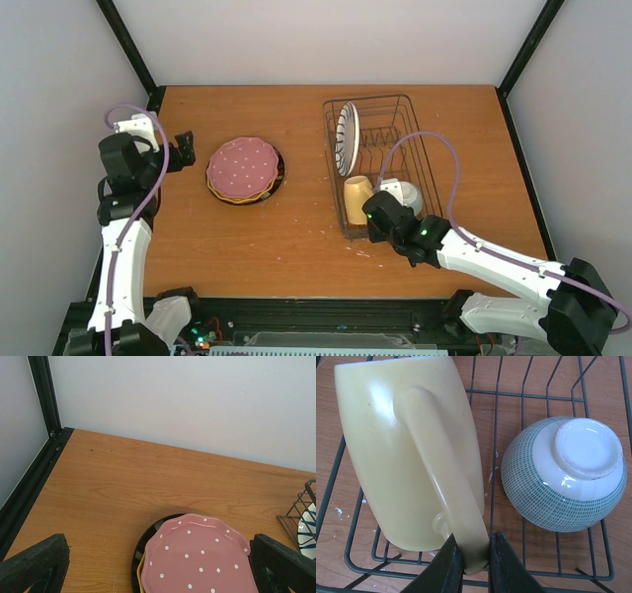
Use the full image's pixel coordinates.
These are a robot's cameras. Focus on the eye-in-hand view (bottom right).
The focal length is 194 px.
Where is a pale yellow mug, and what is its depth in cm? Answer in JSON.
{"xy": [405, 450], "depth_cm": 8.7}
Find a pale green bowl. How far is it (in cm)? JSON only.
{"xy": [565, 477], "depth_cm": 14.3}
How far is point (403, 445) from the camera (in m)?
0.086
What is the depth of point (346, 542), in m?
0.189
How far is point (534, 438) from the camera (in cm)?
16.5
